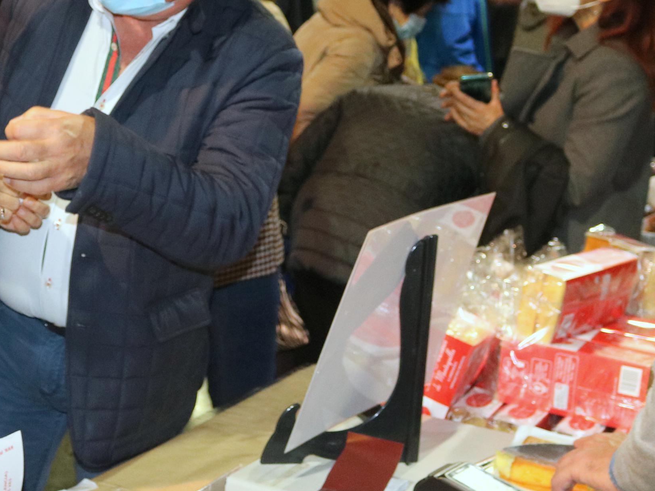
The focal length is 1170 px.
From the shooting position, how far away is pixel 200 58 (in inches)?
82.2

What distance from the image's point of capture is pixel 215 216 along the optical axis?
1.93 metres

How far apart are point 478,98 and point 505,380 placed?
105 centimetres

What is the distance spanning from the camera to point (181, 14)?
6.95 ft

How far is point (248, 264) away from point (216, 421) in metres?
1.01

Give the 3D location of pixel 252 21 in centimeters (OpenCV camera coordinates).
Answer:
(-14, -41, 214)

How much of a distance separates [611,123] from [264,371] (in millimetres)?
1093

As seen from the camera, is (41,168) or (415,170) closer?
(41,168)

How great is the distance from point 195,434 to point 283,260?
1531 millimetres

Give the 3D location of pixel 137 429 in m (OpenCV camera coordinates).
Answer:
(-0.34, 0.33, 2.08)

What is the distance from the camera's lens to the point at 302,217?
121 inches

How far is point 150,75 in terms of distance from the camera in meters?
2.05

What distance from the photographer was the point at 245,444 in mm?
2046

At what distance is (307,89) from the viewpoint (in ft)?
12.7

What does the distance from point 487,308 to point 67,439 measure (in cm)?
283

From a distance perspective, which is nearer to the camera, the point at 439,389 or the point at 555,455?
the point at 555,455

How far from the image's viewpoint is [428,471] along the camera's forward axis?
1708 millimetres

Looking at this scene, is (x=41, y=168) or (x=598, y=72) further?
(x=598, y=72)

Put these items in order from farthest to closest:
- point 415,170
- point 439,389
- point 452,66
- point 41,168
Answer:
point 452,66, point 415,170, point 439,389, point 41,168

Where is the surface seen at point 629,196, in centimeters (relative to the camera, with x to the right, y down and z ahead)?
(76, -13, 314)

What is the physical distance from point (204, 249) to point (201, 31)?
0.43 meters

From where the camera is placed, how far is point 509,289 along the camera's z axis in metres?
2.34

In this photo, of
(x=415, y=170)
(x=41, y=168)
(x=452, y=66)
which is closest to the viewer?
(x=41, y=168)
